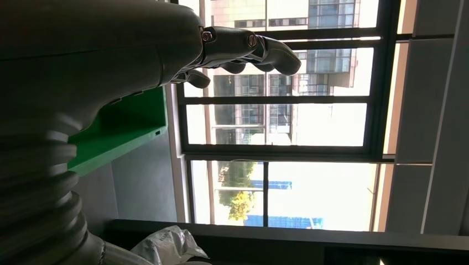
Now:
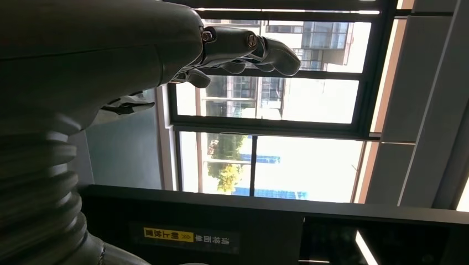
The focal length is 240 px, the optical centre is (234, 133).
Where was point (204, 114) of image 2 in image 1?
[214, 142]
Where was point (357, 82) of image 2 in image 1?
[364, 105]
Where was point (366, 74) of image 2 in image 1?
[373, 97]
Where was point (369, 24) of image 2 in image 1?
[372, 49]
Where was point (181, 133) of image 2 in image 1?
[192, 162]
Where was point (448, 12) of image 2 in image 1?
[449, 35]
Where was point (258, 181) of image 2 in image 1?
[271, 209]
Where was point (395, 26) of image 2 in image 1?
[398, 50]
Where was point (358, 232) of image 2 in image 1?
[381, 261]
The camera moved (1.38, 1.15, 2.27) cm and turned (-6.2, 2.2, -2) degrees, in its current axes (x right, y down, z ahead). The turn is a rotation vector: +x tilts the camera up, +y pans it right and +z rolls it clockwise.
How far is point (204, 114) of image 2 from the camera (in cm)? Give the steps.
Same point in image 1: (214, 142)
Lens distortion: small
Corrected for the turn = (214, 142) rotated by (6.2, -2.2, 2) degrees = (205, 115)
Shift in x = 205 − 204 = 1 px, too small to triangulate
Depth by eye ≈ 290.1 cm
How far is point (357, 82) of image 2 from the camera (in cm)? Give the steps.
Same point in image 1: (364, 105)
Lens distortion: small
Corrected for the turn = (364, 105) rotated by (6.2, -2.2, 2) degrees = (356, 84)
Shift in y = 84 − 82 = 2 px, too small to triangulate
Depth by eye ≈ 256.1 cm
